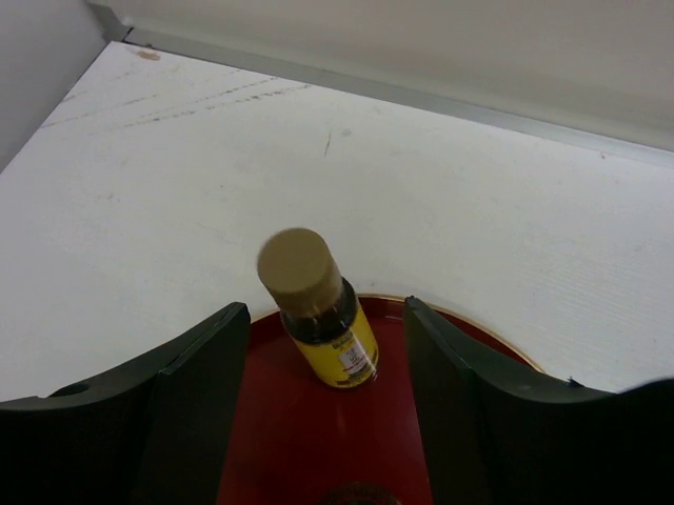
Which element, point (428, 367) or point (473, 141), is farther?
point (473, 141)

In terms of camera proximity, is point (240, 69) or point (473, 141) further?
point (240, 69)

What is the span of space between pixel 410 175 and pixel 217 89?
21.6 centimetres

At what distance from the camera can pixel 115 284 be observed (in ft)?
1.090

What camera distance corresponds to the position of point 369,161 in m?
0.357

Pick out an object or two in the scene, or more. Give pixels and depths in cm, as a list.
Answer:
- metal strip (421,97): 38.0 cm

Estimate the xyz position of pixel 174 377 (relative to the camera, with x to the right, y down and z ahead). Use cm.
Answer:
(-3.4, 2.5, 8.5)

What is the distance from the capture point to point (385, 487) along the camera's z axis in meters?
0.252

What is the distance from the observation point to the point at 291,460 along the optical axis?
0.263 metres

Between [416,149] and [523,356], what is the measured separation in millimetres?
191

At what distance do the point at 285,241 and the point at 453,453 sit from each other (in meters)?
0.099

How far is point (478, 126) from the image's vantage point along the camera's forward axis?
0.362 metres

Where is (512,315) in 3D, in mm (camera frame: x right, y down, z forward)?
(122, 42, 291)

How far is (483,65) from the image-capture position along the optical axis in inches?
13.74

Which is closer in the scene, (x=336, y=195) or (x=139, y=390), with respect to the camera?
(x=139, y=390)

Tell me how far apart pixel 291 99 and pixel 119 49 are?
219 mm

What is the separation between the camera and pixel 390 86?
1.281 feet

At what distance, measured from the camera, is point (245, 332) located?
14.7cm
